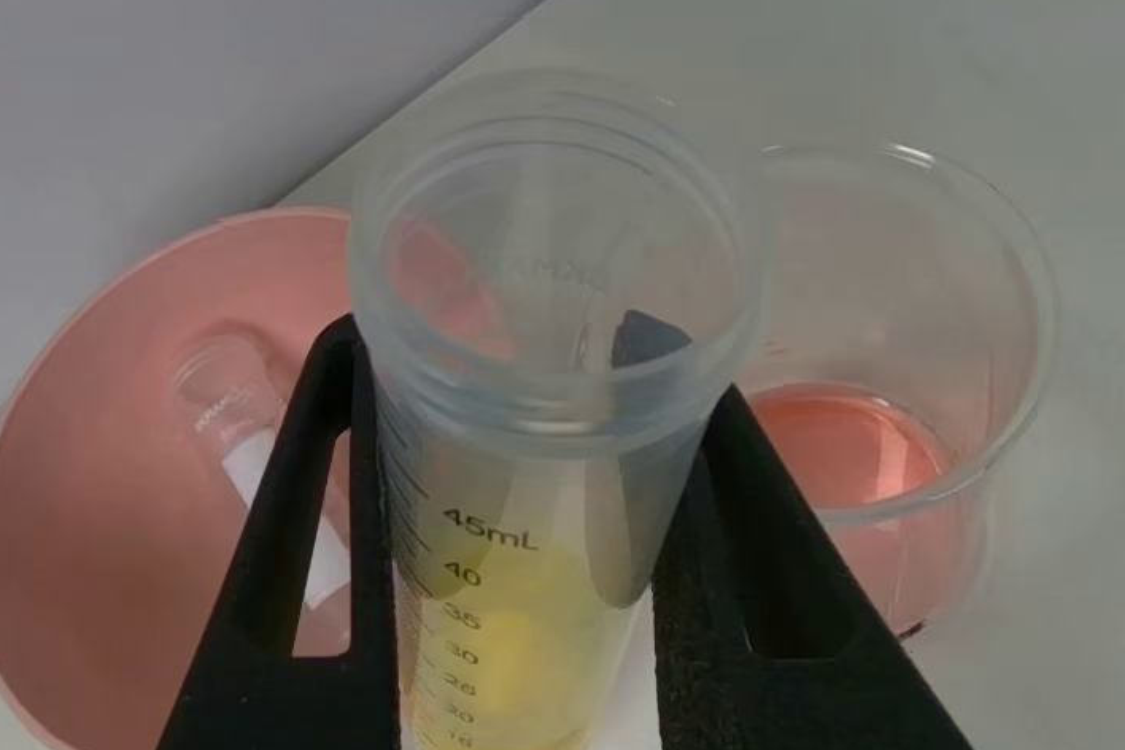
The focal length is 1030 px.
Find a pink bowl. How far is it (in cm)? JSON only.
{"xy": [80, 563], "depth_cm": 28.9}
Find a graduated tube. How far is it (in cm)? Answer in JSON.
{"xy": [507, 610], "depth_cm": 10.9}
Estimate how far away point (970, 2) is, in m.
0.327
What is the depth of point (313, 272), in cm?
29.3
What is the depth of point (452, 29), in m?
0.381
